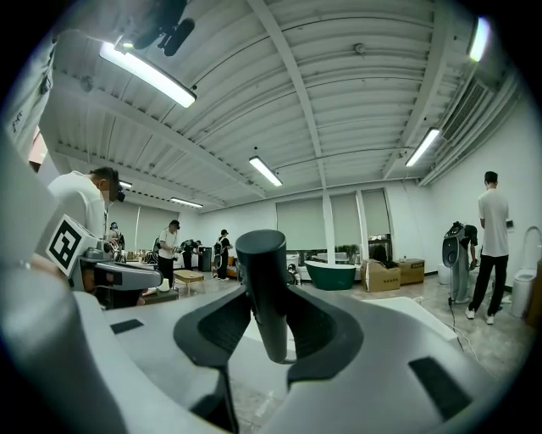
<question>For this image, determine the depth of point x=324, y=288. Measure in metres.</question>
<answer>2.610 metres</answer>
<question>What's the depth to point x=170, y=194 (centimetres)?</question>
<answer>371.0 centimetres</answer>
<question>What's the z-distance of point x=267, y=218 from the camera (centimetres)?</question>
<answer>423.0 centimetres</answer>
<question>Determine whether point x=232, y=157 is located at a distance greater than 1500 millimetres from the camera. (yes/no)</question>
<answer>yes</answer>
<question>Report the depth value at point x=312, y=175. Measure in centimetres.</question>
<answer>308.8 centimetres</answer>
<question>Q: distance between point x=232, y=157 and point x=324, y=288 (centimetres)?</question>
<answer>344.5 centimetres</answer>
